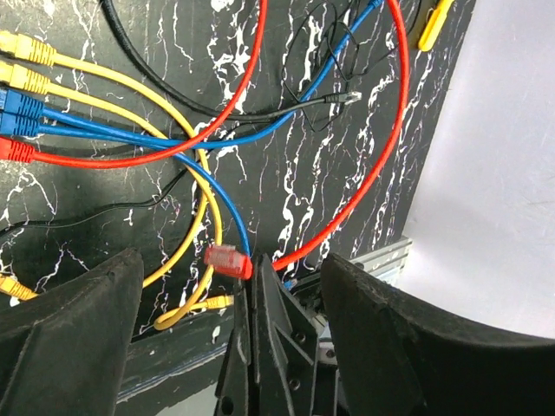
Input: As seen from the camera, a string stretched from the gripper to the yellow plug seen at <22, 47> would run in which direction, right or left?
Options: right | left
Output: left
Input: Suppose the gripper grabbed at its current spot and missed the yellow plug seen at <22, 47>; from the camera's view, was the yellow plug seen at <22, 47> to the left or right of the miss?
Options: left | right
Output: left
